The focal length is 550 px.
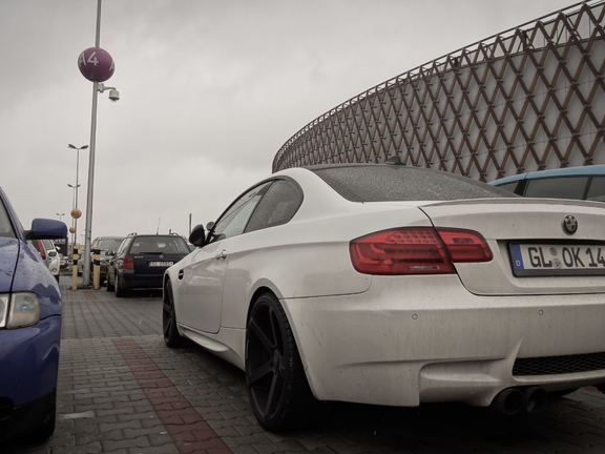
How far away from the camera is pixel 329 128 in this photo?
157 feet

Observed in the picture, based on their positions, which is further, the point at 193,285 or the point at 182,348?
the point at 182,348

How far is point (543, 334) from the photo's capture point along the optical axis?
2.14m

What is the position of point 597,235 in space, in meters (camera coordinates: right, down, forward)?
(1.29, 0.04, 2.41)

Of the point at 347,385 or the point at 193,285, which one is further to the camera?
the point at 193,285

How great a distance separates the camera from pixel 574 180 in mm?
5751

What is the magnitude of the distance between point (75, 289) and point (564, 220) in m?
15.0

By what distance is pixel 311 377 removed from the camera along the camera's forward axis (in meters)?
2.42

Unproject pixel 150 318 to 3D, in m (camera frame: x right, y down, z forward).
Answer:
(-2.33, 1.41, 8.43)

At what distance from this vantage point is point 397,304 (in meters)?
2.12

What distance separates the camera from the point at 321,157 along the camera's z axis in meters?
49.4

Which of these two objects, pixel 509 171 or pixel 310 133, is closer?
pixel 509 171

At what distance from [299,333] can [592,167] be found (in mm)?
4329

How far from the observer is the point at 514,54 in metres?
29.7

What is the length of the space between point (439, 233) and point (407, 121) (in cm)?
3685

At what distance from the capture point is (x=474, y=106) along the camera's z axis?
105ft

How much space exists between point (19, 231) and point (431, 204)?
2.42 meters

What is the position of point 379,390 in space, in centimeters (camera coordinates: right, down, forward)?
(31, 65, 219)

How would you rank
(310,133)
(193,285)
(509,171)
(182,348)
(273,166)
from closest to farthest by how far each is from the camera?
(193,285)
(182,348)
(509,171)
(310,133)
(273,166)

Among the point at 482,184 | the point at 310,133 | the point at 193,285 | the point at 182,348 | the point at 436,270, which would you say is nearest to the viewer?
the point at 436,270

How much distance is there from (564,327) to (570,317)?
50 mm

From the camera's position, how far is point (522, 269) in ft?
7.34

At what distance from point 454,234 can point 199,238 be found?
2741mm
